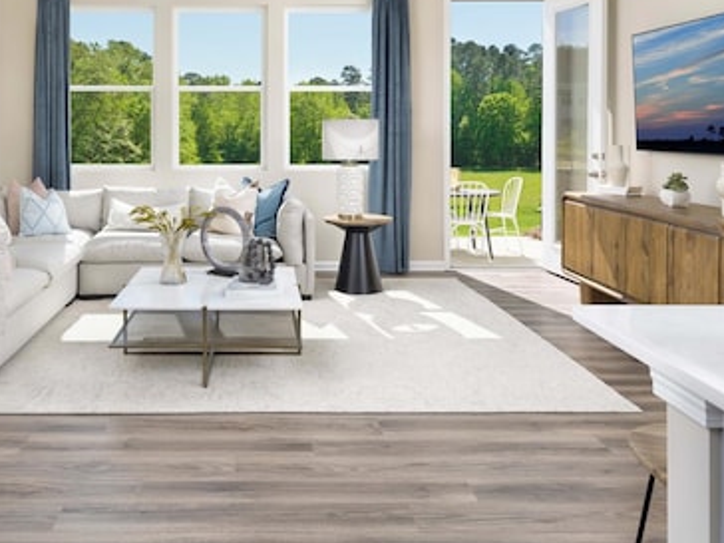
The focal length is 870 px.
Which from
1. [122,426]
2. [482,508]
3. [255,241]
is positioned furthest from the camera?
[255,241]

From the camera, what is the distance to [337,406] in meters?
3.80

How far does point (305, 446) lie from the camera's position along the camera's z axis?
3.29 m

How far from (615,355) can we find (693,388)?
146 inches

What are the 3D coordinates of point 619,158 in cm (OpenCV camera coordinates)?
(179, -80, 638)

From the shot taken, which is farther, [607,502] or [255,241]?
[255,241]

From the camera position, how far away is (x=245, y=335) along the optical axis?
504 cm

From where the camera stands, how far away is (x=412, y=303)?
20.9ft

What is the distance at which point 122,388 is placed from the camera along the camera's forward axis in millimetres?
3969

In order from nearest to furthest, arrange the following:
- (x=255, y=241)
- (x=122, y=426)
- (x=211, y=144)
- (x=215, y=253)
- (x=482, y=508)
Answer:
(x=482, y=508), (x=122, y=426), (x=255, y=241), (x=215, y=253), (x=211, y=144)

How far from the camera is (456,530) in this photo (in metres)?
2.62

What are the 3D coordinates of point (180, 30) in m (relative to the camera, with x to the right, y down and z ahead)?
(-1.61, -2.13, 7.57)

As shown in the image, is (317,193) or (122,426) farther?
(317,193)

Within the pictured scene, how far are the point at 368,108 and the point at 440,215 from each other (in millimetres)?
1154

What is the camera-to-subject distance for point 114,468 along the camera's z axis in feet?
9.82

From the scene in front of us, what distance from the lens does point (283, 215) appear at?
6487mm

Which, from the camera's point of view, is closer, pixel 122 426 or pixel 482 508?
pixel 482 508

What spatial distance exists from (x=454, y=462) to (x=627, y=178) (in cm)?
399

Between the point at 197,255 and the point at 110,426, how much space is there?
3091mm

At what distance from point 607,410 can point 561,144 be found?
4.07 metres

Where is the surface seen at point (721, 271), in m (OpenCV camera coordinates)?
(1.73, 0.00, 4.51)

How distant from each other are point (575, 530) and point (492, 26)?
334 inches

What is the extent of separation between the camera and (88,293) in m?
6.25
